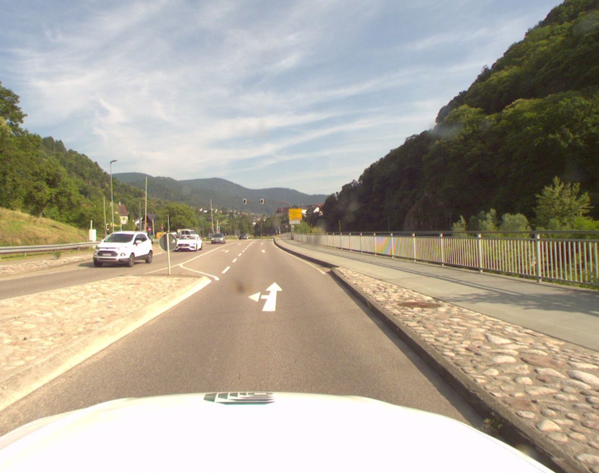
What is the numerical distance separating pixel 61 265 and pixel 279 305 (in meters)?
14.1

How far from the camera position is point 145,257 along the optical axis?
2025 cm

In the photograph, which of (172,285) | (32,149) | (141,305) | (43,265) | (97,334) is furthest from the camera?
(32,149)

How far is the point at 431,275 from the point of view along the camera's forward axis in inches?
504

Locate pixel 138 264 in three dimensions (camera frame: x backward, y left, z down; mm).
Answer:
(-19095, 7694, 1342)

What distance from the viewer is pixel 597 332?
6155mm

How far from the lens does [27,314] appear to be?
6094mm

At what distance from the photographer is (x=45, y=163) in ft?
170

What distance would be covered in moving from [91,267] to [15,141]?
3788cm

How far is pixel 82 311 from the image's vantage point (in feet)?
21.7

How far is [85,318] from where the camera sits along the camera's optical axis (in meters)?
6.10

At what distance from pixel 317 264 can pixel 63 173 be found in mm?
48010

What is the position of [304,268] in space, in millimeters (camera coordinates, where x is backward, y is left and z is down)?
(-17877, -69, 1324)

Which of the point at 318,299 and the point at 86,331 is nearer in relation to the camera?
the point at 86,331

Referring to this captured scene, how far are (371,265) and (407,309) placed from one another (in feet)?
29.6

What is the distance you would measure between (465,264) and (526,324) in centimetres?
767

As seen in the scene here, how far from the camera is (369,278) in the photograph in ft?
41.7

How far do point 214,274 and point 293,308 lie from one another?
7.39m

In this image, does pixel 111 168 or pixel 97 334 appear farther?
pixel 111 168

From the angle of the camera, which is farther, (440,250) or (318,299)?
(440,250)

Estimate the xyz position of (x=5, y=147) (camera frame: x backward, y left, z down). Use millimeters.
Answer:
(-40626, 31354, -9309)

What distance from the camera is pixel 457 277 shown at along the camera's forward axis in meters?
12.1

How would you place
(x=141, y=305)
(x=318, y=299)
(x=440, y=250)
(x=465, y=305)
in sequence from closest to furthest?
(x=141, y=305), (x=465, y=305), (x=318, y=299), (x=440, y=250)
